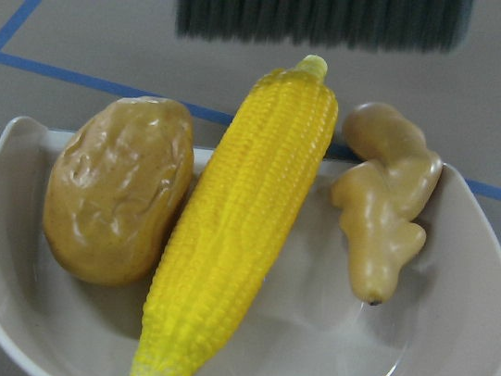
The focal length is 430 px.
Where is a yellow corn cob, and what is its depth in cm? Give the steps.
Pixel: (232, 229)
Opposite edges: (182, 213), (275, 259)
Size in pixels = sqrt((275 - 182)^2 + (259 - 213)^2) = 104 px
Real size: about 4.5 cm
Distance from the camera = focal length * real size / size in pixels = 430 * 4.5 / 104 = 18.6 cm
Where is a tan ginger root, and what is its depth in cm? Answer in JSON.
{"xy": [384, 192], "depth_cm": 21.6}
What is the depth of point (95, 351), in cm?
18.9
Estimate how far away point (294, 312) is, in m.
0.210
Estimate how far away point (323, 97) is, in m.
0.219
